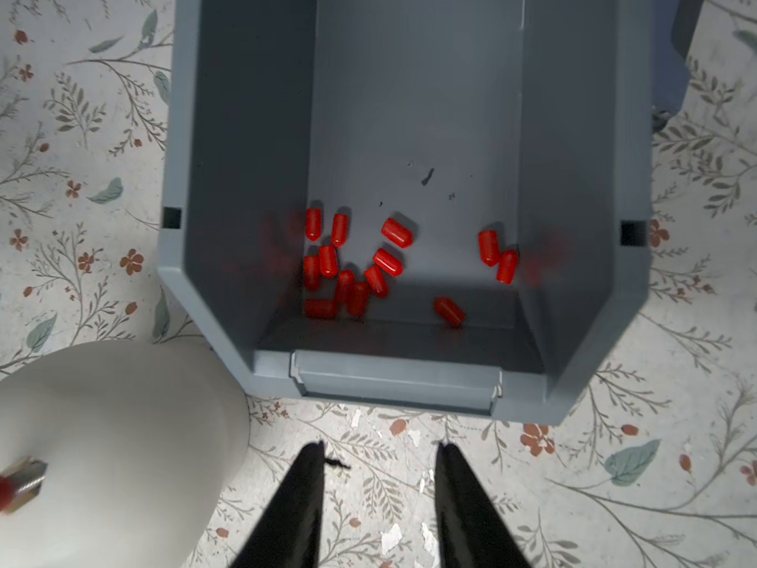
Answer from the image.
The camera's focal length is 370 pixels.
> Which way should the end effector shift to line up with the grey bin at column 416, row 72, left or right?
Right.
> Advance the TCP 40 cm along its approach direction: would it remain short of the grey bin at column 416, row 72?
No.
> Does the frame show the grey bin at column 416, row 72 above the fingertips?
Yes.
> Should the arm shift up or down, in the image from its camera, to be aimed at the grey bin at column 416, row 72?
Up.
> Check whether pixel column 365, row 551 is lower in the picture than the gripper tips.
Yes.
